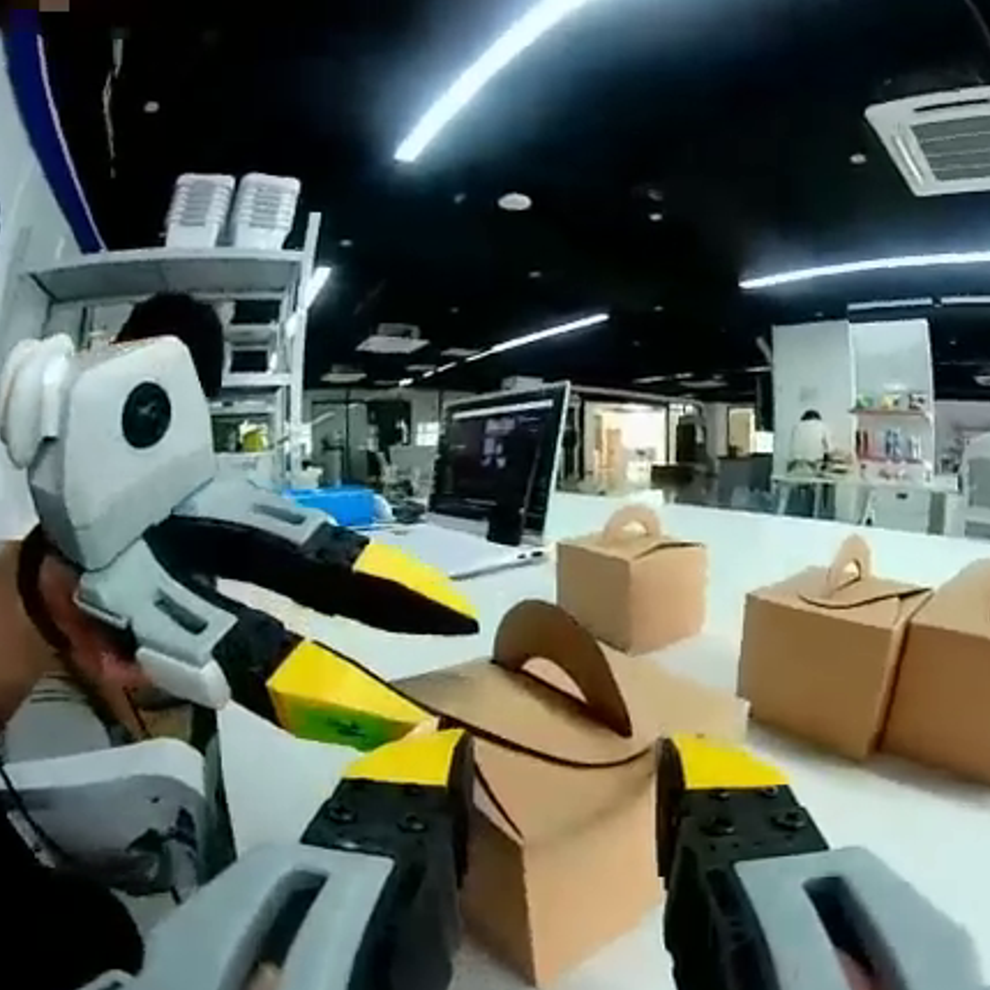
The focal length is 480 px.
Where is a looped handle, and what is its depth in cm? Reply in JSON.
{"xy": [536, 628], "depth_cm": 15.4}
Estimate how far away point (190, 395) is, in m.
0.136
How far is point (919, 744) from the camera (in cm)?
18.5
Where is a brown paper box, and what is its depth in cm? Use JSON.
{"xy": [633, 582], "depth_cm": 36.0}
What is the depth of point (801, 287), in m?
3.853
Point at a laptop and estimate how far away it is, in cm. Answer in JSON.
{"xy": [485, 520], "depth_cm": 77.2}
